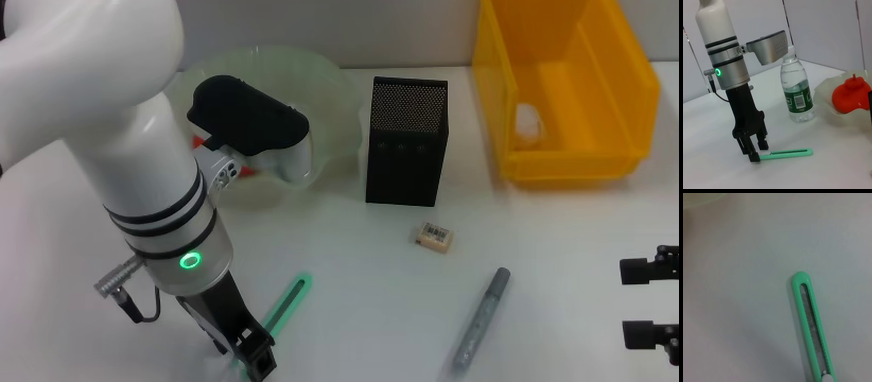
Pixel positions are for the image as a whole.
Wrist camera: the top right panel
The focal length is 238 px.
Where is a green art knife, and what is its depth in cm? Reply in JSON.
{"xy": [787, 154], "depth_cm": 46.0}
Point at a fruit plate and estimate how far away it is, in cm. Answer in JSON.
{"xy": [826, 93], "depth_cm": 57.5}
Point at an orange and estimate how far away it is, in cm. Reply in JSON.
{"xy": [851, 92], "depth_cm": 52.4}
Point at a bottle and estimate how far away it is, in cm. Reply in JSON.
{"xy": [797, 95], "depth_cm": 52.9}
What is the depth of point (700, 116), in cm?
76.8
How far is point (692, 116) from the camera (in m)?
0.789
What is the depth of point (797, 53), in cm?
102.8
